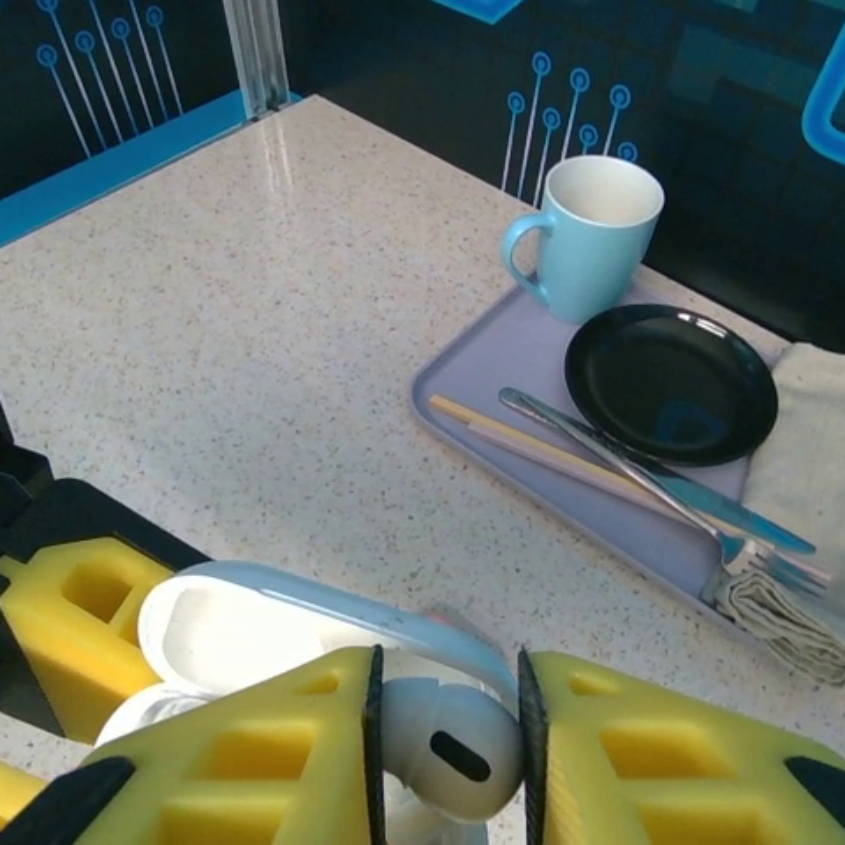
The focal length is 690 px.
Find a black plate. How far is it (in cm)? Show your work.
Pixel: (669, 379)
Edge pixels: (583, 325), (759, 442)
Span in pixels = √((759 − 583)² + (442 − 325)²) = 211 px
Real span ≈ 14.8 cm
Depth = focal length × real span ÷ span in pixels = 690 × 14.8 ÷ 211 = 48.4 cm
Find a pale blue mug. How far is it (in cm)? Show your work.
Pixel: (594, 231)
Edge pixels: (538, 300), (635, 165)
Span in pixels = √((635 − 538)² + (300 − 165)²) = 166 px
Real span ≈ 11.7 cm
Depth = focal length × real span ÷ span in pixels = 690 × 11.7 ÷ 166 = 48.6 cm
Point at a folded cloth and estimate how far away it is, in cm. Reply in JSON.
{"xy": [838, 439], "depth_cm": 45.4}
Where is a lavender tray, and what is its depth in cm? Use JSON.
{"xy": [486, 379], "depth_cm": 50.3}
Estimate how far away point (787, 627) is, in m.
0.36
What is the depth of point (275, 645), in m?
0.10
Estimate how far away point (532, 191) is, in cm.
63.3
